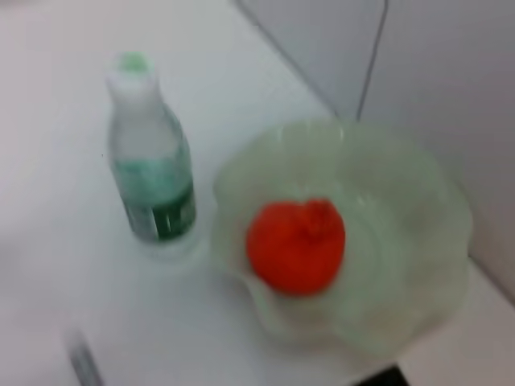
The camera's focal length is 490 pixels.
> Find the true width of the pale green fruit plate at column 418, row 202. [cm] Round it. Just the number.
20
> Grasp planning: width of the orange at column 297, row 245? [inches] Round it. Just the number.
3
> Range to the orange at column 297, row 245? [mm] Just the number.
387
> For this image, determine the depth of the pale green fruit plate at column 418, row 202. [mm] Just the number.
443
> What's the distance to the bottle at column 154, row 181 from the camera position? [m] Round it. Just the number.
0.36
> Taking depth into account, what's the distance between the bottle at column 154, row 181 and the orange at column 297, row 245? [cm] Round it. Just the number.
12
